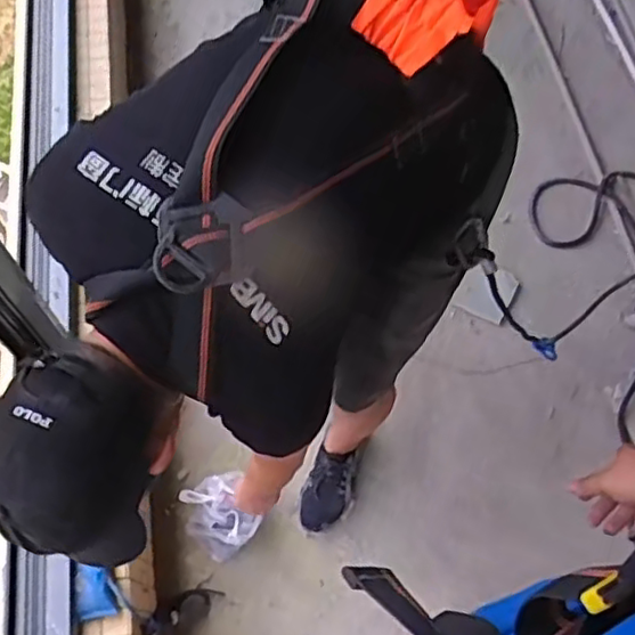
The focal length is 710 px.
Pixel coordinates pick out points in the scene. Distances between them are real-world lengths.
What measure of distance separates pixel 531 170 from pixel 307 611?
3.709ft

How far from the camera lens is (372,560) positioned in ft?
4.687

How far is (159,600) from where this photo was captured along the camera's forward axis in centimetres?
135.4

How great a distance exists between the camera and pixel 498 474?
147.0cm

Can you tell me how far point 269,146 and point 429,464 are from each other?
88.2 cm

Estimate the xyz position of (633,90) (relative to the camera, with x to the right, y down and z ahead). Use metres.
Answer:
(0.798, -0.571, 1.810)

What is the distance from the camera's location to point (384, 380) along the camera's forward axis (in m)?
1.096

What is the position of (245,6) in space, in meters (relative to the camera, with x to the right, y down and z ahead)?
(-0.197, -0.851, 1.962)

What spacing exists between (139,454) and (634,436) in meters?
1.165

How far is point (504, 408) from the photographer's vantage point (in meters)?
1.563

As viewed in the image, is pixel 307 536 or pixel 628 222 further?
pixel 628 222

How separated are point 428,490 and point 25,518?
97.7 cm

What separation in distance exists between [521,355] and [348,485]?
499mm

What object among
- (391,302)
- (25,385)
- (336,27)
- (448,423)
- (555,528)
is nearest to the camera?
(25,385)

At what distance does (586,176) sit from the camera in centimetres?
173.2

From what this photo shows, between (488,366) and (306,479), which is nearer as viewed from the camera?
(306,479)

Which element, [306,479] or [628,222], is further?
[628,222]

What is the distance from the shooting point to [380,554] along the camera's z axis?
1.431 meters

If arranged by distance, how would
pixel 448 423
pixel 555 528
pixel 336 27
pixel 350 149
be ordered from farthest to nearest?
pixel 448 423 → pixel 555 528 → pixel 350 149 → pixel 336 27

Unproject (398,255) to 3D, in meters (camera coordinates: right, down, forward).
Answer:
(0.111, -0.084, 0.975)

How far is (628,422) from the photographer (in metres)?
1.509

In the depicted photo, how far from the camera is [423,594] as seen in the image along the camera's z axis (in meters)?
1.385

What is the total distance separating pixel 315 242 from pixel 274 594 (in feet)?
2.652
